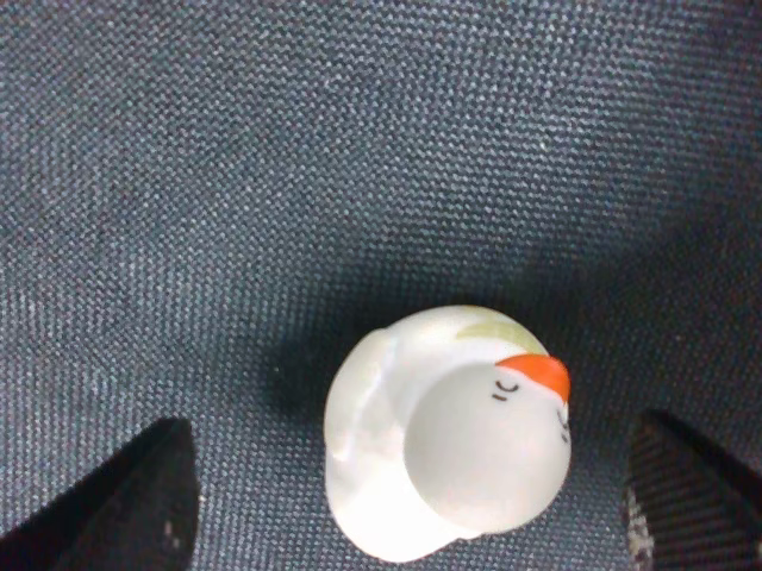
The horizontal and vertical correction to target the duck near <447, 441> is 0.006 meters to the right and 0.009 meters up.
